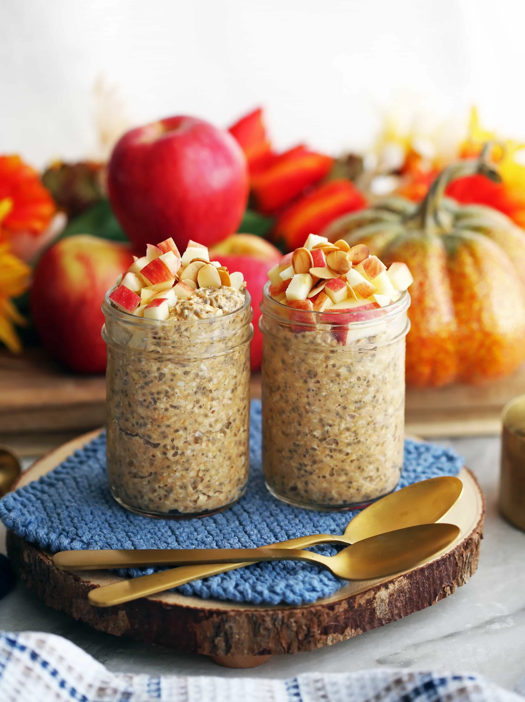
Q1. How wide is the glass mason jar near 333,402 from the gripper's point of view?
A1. Approx. 66 mm

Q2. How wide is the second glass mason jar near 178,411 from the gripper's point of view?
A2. Approx. 64 mm

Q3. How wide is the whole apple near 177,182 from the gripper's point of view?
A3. Approx. 80 mm

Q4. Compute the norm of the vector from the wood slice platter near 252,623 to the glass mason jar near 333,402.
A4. Approx. 111 mm

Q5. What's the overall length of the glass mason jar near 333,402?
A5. Approx. 93 mm

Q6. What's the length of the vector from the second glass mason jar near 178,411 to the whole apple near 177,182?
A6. Approx. 222 mm

